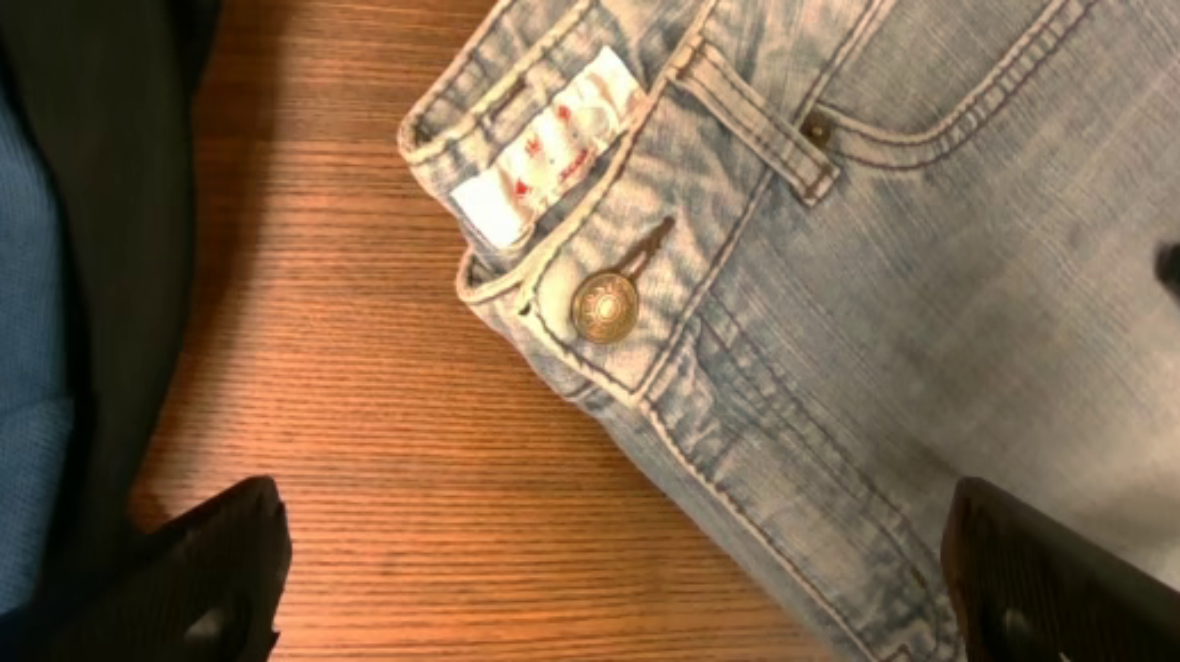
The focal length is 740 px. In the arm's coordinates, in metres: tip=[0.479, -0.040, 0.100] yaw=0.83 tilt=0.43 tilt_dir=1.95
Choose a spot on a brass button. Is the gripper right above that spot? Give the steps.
Brass button: pixel (608, 300)
Spot straight below the gripper: (548, 366)
Gap right in the picture ≈ 0.015 m
Gap up in the picture ≈ 0.015 m
Picture right, in the arm's axes = (cos(yaw), sin(yaw)) = (cos(0.83), sin(0.83)) = (0.675, 0.738)
Picture up, in the arm's axes = (-sin(yaw), cos(yaw)) = (-0.738, 0.675)
Move = gap right * picture right + gap up * picture up = 0.015 * (0.675, 0.738) + 0.015 * (-0.738, 0.675) = (-0.001, 0.021) m
Goal = tip + move = (0.479, -0.040) + (-0.001, 0.021) = (0.478, -0.019) m
Length of the move = sqrt((-0.001)^2 + 0.021^2) = 0.021 m
Lined up (within 0.02 m)? 0.021 >= 0.02, so no
